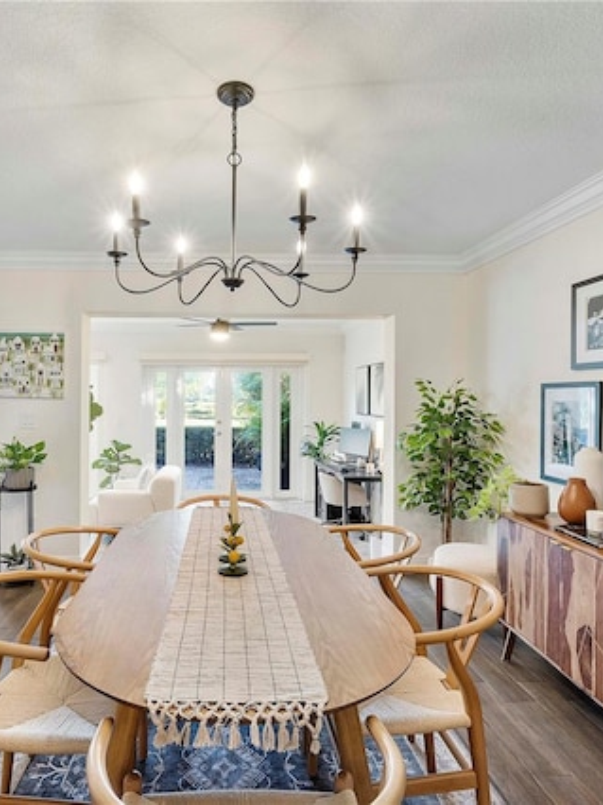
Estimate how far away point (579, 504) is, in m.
2.705
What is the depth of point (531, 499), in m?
2.930
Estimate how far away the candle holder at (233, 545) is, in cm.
194.6
